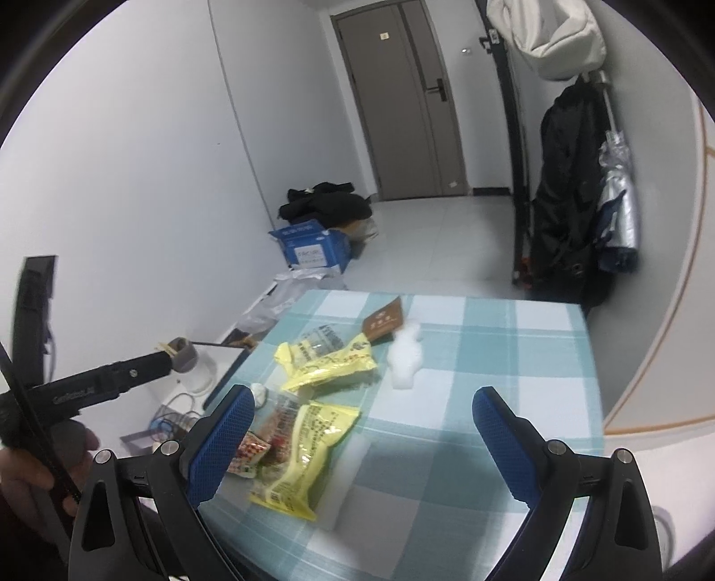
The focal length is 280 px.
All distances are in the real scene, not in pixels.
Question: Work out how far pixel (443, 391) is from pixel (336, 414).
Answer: 4.3 inches

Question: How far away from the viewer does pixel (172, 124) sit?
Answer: 27.2 inches

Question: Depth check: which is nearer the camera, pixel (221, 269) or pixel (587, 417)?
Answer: pixel (587, 417)

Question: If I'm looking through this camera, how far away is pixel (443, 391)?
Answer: 10.3 inches

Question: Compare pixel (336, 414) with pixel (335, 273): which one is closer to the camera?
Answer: pixel (336, 414)

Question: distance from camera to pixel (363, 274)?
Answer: 54.9 inches

